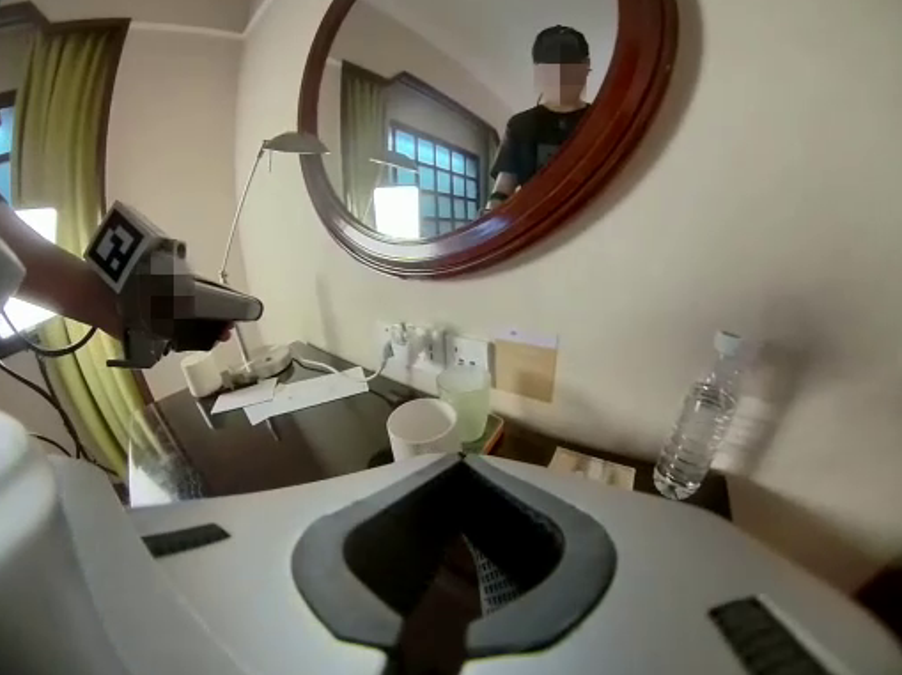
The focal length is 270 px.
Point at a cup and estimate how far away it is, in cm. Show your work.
Location: (422, 426)
Edges: (389, 433), (457, 421)
Size in the image = √((457 - 389)² + (433 - 421)²) = 69 px
True size ≈ 8.2 cm
Depth = focal length · true size / size in the image = 270 · 8.2 / 69 = 32.1 cm
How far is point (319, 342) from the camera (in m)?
0.777
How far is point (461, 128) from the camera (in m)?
0.355
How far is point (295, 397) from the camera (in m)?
0.516
